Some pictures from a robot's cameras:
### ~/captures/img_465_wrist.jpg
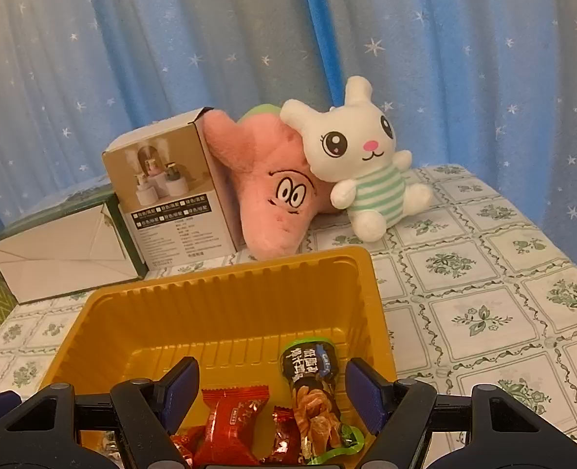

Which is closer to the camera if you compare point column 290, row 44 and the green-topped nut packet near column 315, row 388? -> green-topped nut packet near column 315, row 388
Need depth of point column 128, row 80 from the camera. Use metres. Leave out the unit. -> 0.730
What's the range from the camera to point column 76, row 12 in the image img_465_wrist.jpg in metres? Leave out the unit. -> 0.613
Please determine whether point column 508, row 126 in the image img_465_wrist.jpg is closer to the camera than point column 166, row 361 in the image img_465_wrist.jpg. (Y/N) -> N.
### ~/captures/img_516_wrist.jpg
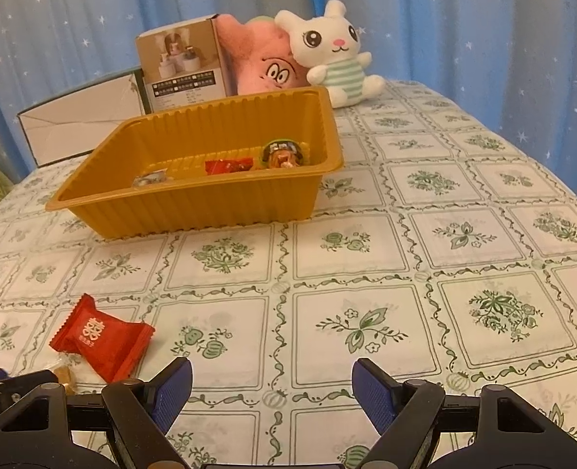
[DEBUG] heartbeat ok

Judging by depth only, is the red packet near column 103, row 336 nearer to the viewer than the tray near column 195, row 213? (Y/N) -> Y.
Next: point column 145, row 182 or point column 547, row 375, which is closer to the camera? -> point column 547, row 375
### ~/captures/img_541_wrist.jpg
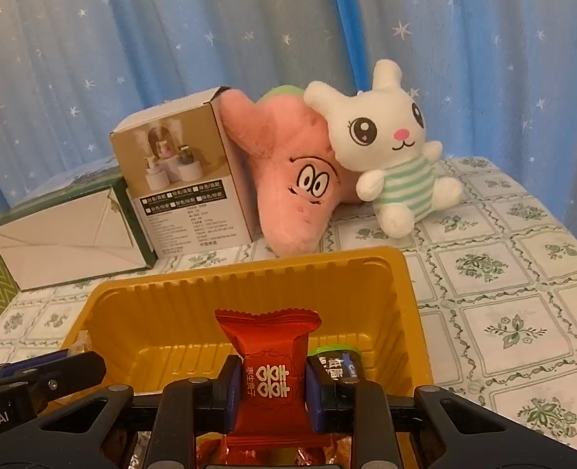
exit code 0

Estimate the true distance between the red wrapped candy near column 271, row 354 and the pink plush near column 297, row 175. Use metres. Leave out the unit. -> 0.305
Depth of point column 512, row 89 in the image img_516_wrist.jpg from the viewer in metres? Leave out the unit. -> 0.694
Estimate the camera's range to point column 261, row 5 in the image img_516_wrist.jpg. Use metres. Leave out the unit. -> 0.678
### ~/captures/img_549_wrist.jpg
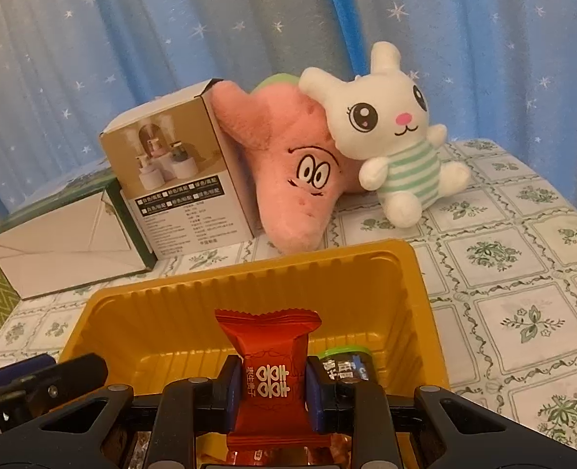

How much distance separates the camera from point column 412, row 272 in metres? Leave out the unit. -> 0.218
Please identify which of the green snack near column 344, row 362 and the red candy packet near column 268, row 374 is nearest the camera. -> red candy packet
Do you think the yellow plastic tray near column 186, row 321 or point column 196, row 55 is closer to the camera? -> yellow plastic tray near column 186, row 321
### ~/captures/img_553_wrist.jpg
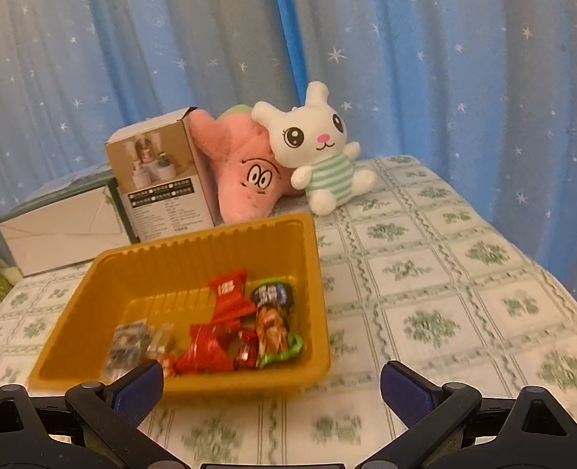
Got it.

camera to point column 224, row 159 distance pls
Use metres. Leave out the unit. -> 0.547
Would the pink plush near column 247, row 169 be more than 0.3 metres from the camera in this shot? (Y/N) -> Y.
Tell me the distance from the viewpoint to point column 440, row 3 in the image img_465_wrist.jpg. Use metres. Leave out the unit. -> 0.494
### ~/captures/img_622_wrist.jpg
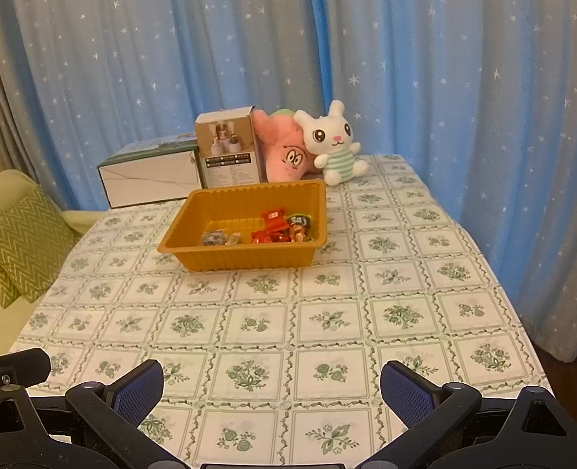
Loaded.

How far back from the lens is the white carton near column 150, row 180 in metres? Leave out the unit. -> 0.863
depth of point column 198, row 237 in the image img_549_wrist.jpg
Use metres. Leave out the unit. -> 0.438
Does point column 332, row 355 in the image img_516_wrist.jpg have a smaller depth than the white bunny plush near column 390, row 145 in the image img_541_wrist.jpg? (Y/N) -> Y.
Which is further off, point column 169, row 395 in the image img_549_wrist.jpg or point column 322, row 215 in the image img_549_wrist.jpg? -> point column 322, row 215 in the image img_549_wrist.jpg
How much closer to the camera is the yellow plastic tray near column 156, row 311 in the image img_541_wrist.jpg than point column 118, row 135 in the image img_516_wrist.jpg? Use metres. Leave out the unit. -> 0.115
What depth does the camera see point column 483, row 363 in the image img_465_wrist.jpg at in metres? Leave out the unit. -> 0.244
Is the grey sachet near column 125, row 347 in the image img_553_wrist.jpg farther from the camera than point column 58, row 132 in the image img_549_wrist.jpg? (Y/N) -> N.
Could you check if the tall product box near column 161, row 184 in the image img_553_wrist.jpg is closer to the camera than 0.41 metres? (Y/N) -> N.
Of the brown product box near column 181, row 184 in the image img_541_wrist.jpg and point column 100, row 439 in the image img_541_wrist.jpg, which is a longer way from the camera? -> brown product box near column 181, row 184 in the image img_541_wrist.jpg
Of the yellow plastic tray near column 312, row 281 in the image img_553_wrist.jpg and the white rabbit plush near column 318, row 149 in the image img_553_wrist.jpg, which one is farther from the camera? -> white rabbit plush
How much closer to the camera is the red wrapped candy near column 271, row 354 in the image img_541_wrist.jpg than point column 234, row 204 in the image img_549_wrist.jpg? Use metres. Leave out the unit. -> 0.285
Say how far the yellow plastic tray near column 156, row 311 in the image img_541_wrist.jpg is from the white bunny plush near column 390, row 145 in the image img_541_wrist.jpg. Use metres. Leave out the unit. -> 0.280
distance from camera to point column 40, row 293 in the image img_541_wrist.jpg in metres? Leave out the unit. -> 0.468
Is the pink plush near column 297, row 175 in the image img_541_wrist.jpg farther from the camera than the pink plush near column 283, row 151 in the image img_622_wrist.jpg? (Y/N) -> N.
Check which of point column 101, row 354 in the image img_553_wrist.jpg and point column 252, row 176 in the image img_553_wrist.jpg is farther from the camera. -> point column 252, row 176 in the image img_553_wrist.jpg
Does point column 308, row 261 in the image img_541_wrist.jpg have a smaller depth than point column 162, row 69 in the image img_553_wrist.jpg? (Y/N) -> Y.
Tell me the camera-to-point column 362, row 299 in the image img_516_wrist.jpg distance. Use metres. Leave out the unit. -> 0.237
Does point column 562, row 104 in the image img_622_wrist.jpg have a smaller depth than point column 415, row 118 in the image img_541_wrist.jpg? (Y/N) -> N.
